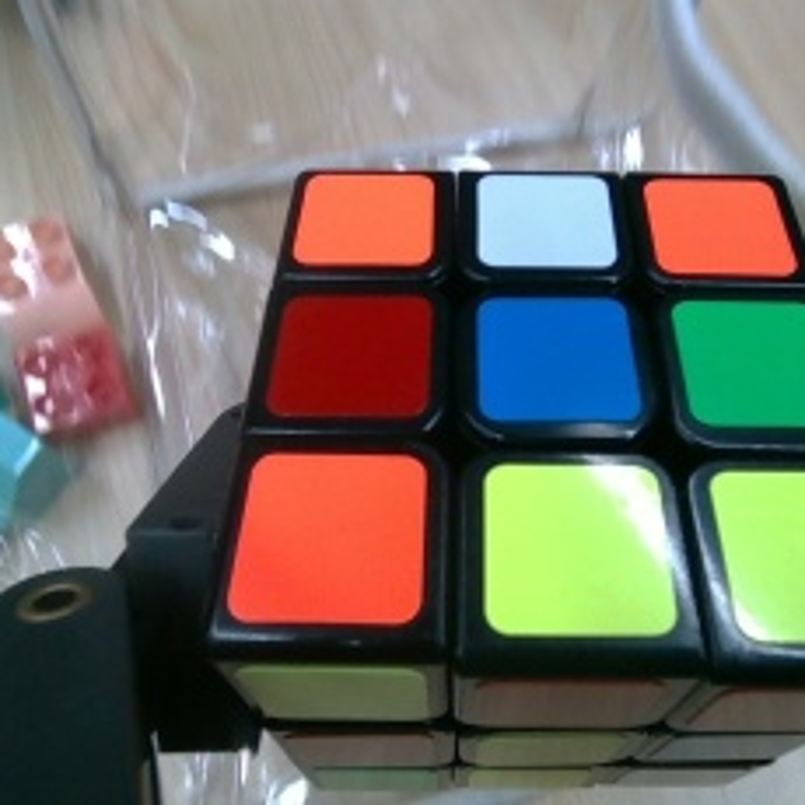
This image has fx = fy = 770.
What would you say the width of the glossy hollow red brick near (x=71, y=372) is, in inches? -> roughly 1.3in
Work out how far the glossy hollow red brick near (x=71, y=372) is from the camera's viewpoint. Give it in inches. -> Approximately 10.1in.
